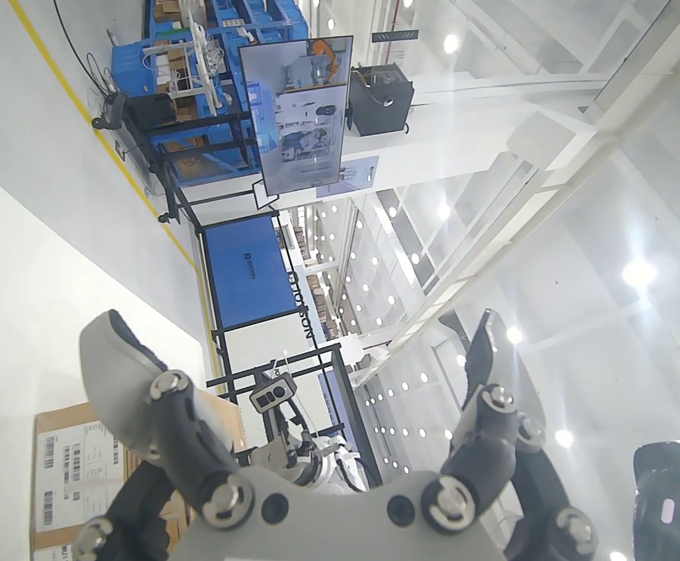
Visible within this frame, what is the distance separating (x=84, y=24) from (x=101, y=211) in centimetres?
156.3

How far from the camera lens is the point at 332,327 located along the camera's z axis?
20.916 feet

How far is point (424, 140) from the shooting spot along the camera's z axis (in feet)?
13.12

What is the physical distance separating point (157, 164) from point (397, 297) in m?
5.06

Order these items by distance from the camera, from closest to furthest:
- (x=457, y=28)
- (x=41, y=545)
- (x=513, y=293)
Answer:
(x=41, y=545) → (x=457, y=28) → (x=513, y=293)

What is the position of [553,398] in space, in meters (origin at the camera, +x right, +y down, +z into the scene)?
(3.629, 2.000, 4.747)

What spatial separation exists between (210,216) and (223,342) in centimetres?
167.9

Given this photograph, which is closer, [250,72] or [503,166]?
[250,72]

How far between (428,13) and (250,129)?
418.7 cm

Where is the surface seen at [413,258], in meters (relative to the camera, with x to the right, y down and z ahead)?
(1.507, -0.442, 6.132)

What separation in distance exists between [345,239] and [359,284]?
1.08 meters

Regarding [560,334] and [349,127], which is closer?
[349,127]

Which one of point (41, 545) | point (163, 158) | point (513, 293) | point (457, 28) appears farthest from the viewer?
point (513, 293)

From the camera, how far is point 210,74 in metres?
2.51

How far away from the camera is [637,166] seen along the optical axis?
444.0 centimetres

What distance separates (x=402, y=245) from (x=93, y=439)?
6135 millimetres

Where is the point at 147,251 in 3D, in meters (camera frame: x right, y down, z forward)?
(-1.516, -0.230, 2.295)

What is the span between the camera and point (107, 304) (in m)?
0.51

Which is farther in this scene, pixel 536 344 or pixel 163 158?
pixel 536 344

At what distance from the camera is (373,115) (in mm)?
3772

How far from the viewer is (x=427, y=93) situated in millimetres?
4073

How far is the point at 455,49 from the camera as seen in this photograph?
15.530 feet

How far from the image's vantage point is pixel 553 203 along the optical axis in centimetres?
523.1
